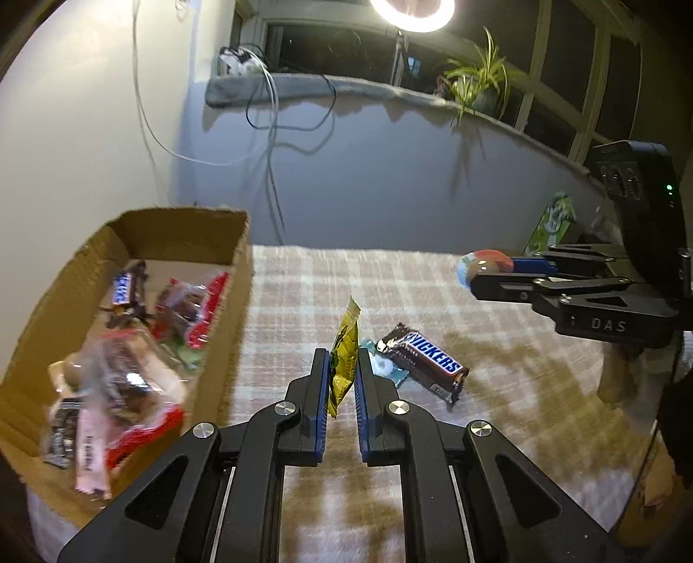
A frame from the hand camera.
Query: In this picture, how far from the camera is the teal-wrapped sweet at (388,368)?
Result: 7.7 inches
Query: Does the checked tablecloth at (498,328) appear closer to the camera than the open cardboard box at (236,277) in this picture? Reply YES or NO.
Result: NO
Query: Checking: how far is the potted plant at (479,80) from my camera right now?
Result: 18.3 inches
Query: Estimate, in the real 3D scene, the distance from the teal-wrapped sweet at (388,368) to the potted plant at (479,80).
Result: 28.7 inches
Query: Of the thin yellow packet at (343,362) and the spot at (284,145), which one is farther from the camera?
Result: The spot at (284,145)
